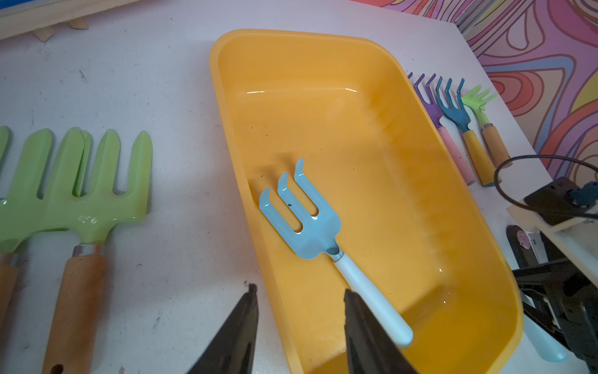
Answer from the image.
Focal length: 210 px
What distance is the storage box at (323, 37) from the camera at?
A. 25.2 cm
B. 42.2 cm
C. 15.1 cm
D. 70.5 cm
Answer: A
is the hand rake at (310, 223) nearer to camera compared to point (430, 211)
A. No
B. Yes
Answer: B
Checking: how far is point (99, 303) from my camera right now?
A. 27.2 cm
B. 15.9 cm
C. 46.7 cm
D. 9.2 cm
Answer: B
Which of these two is further from the camera: point (186, 320), the table at (158, 78)?
A. the table at (158, 78)
B. point (186, 320)
Answer: A
How much extra depth does point (331, 75) have over point (151, 253)?
A. 11.5 cm
B. 20.9 cm
Answer: A
Give me the direct distance from the storage box at (323, 37) to the table at (158, 78).
A. 2.4 cm
B. 19.6 cm
C. 4.9 cm
D. 9.8 cm
Answer: B
Pick the farther one: point (471, 272) or point (500, 41).
A. point (500, 41)
B. point (471, 272)
Answer: A
